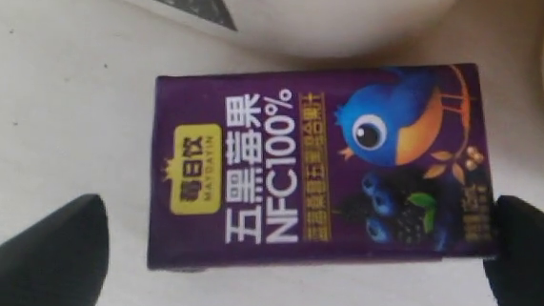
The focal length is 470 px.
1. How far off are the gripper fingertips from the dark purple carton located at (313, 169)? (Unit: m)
0.016
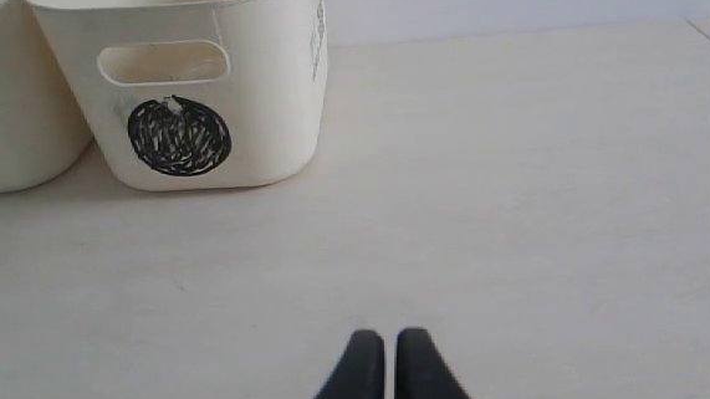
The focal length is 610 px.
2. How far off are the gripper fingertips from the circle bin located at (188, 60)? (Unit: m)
0.432
